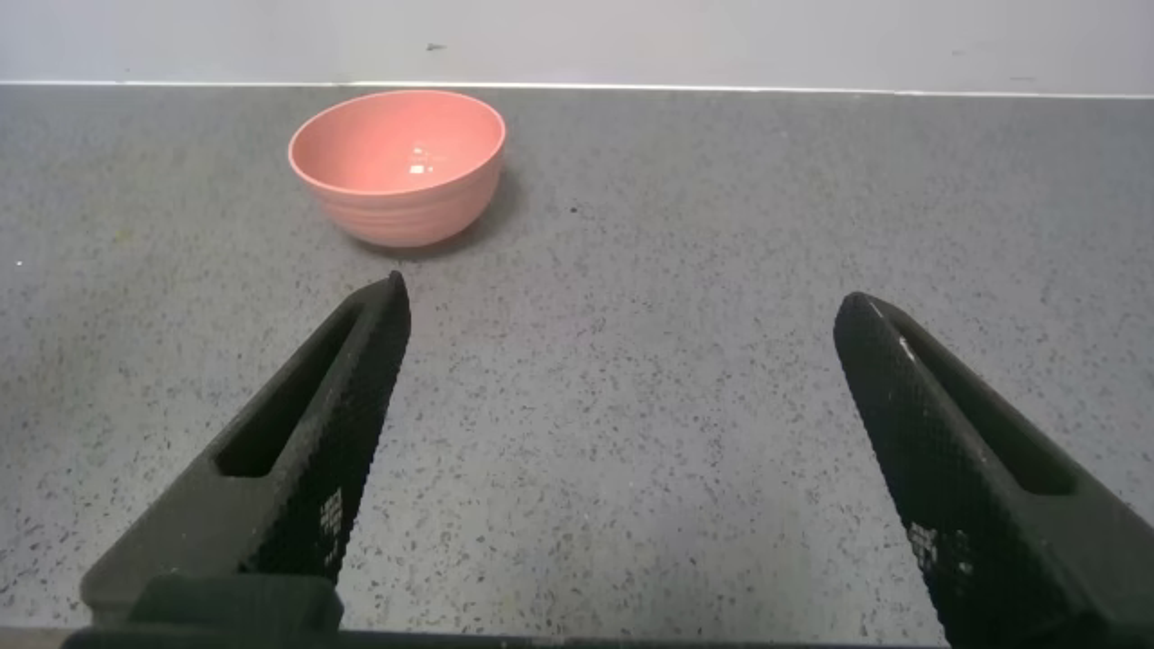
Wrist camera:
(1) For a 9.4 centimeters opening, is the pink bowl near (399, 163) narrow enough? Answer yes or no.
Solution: no
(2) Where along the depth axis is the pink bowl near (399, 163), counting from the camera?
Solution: Roughly 45.2 centimeters from the viewpoint.
